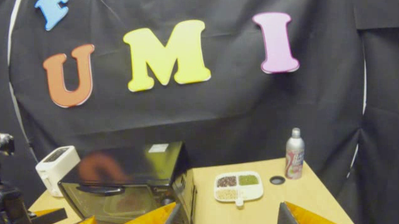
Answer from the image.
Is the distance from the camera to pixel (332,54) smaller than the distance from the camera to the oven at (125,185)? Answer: no
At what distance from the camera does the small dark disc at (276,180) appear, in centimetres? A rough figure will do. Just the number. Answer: 60
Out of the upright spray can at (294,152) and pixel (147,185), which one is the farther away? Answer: upright spray can at (294,152)
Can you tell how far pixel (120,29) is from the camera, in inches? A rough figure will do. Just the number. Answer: 30
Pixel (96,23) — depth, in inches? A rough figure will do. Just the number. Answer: 29
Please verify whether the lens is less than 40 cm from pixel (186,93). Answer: no
